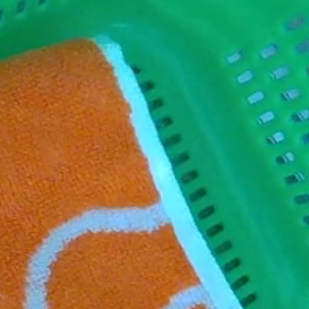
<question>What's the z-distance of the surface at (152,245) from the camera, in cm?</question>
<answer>Around 17.3 cm.</answer>
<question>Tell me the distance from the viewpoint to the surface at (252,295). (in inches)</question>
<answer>Around 8.2 in.</answer>
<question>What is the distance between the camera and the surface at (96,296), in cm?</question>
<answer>Around 16.4 cm.</answer>
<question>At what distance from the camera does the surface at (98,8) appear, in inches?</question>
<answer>Around 7.4 in.</answer>
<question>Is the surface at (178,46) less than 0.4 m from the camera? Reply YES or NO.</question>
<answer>YES.</answer>
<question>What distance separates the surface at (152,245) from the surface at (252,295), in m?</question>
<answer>Around 0.054 m.</answer>
